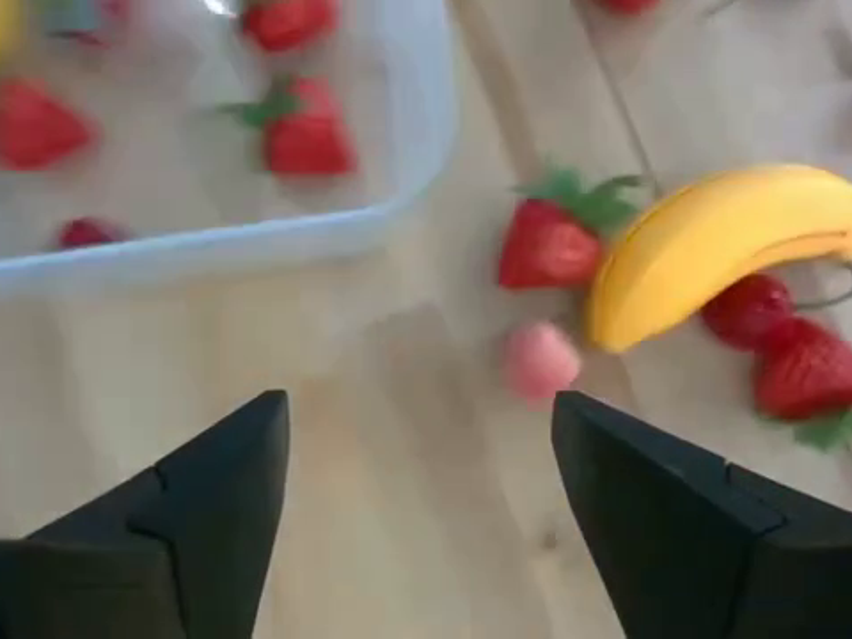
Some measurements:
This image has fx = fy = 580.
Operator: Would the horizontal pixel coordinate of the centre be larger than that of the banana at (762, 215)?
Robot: no
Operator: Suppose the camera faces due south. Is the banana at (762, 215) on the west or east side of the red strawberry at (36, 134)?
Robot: west
